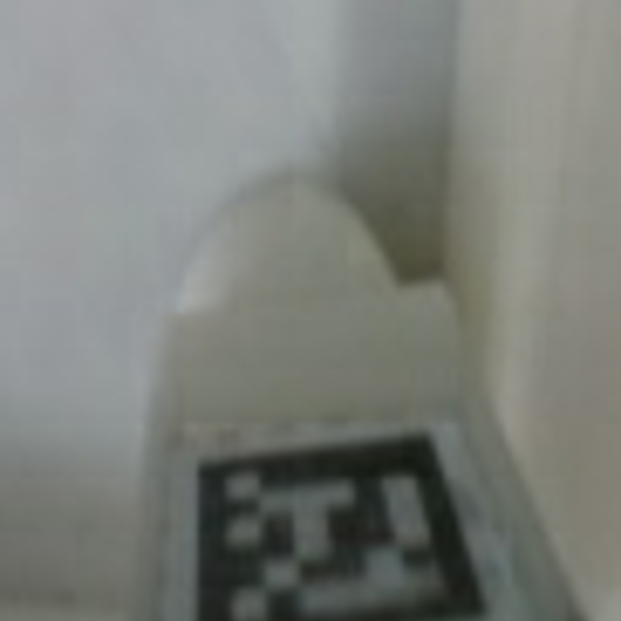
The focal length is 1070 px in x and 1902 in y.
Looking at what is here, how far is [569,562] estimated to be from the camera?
4.87 inches

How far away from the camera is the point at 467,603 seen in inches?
3.00

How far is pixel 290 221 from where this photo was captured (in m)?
0.138

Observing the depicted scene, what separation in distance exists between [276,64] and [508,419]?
0.040 m

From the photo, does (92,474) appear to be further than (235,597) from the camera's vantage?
Yes

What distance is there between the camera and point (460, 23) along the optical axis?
13.9 cm

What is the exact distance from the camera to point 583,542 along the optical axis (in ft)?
0.405

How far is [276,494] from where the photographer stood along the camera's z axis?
0.088 m

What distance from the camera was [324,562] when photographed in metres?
0.081

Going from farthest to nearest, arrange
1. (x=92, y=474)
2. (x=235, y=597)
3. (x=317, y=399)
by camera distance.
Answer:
(x=92, y=474) → (x=317, y=399) → (x=235, y=597)

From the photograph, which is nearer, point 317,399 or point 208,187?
point 317,399

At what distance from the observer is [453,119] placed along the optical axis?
141mm

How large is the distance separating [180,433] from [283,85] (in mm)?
50

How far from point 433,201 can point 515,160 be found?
27mm

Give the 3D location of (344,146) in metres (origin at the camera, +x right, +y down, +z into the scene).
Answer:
(0.004, -0.012, 0.140)

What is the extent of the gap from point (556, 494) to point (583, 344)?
0.033 feet

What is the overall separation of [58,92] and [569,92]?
0.063 meters

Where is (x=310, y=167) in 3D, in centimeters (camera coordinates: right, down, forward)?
(0.0, -1.1, 14.0)

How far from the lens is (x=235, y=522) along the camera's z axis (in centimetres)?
8.5

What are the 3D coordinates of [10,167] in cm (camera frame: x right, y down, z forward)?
(-3.8, -1.0, 13.7)

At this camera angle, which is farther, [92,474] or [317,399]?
[92,474]

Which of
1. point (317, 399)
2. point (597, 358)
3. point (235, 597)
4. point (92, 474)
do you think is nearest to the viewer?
point (235, 597)

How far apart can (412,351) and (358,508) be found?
2.1 cm
